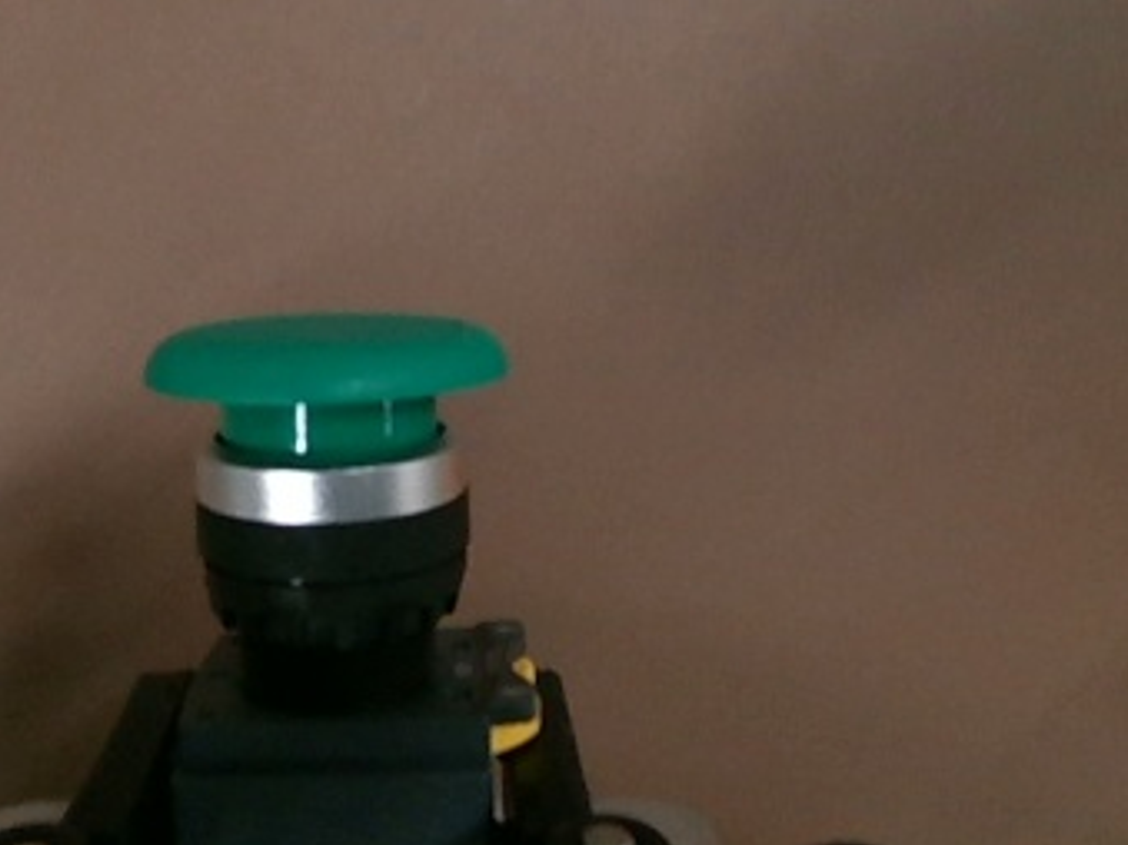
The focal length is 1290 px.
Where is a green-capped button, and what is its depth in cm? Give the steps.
Position in the image: (314, 387)
Endpoints: (158, 390), (454, 390)
Apparent size = 454 − 158 = 296 px
True size ≈ 3.3 cm
Distance from the camera = focal length × true size ÷ apparent size = 1290 × 3.3 ÷ 296 = 14.4 cm
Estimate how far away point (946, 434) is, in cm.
35.7
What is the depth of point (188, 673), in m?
0.155
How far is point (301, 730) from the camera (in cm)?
13.4
